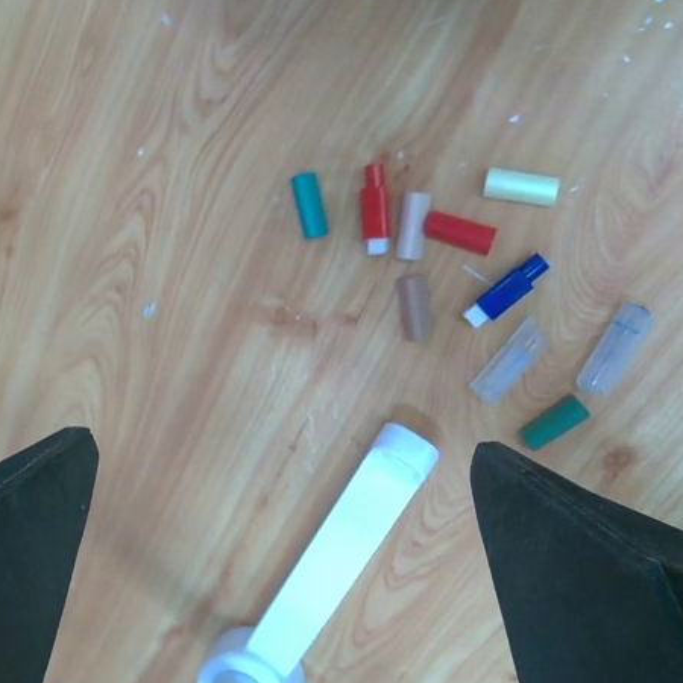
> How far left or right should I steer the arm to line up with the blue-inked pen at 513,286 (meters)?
0.100 m right
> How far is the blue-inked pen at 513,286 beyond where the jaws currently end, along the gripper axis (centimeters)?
~13.2 cm
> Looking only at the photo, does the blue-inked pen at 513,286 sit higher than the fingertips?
yes
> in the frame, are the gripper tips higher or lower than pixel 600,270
lower
